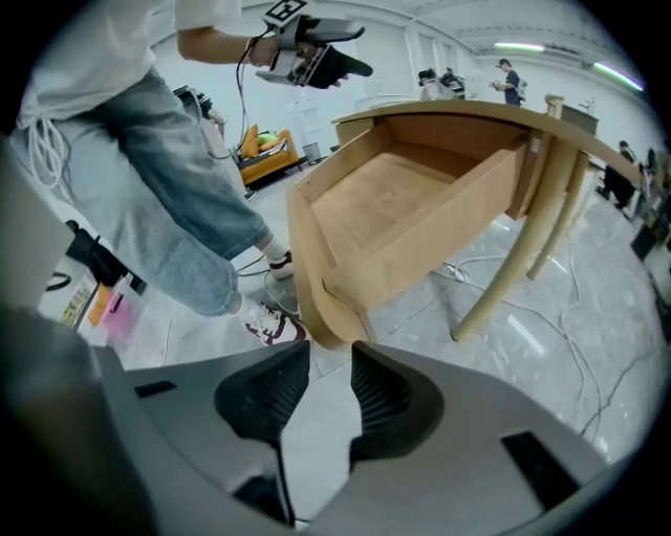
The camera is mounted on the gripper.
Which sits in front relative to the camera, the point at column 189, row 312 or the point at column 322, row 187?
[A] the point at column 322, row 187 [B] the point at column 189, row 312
A
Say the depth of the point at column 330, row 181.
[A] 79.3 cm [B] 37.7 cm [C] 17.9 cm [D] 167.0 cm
B
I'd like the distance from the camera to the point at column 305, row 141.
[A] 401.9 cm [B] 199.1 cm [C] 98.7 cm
B
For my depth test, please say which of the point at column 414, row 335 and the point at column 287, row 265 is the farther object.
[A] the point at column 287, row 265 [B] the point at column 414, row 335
A
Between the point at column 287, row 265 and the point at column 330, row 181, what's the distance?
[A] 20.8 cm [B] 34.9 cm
B
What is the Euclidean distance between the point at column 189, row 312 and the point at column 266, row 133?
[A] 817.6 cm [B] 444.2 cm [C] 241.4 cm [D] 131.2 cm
C
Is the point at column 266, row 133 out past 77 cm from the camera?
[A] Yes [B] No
A
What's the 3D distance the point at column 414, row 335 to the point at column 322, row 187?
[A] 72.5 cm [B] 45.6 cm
B
